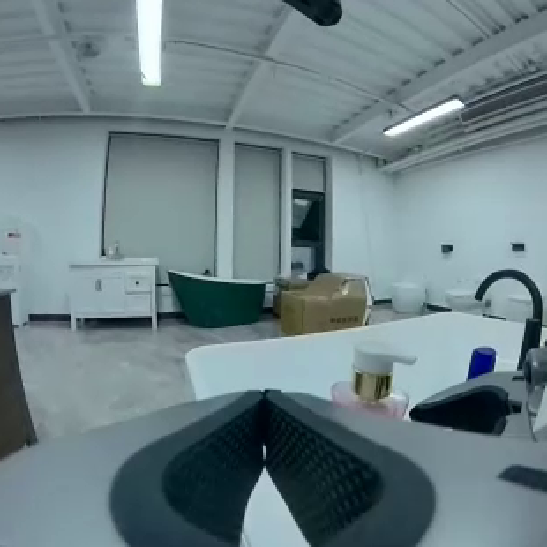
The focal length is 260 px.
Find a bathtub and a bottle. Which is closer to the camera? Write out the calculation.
Bathtub: pixel (210, 302), depth ~ 298.2 cm
Bottle: pixel (367, 394), depth ~ 21.3 cm
Comparison: 21.3 < 298.2
Answer: bottle
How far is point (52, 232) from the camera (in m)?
2.86
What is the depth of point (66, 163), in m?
2.90
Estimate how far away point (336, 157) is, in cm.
413.7
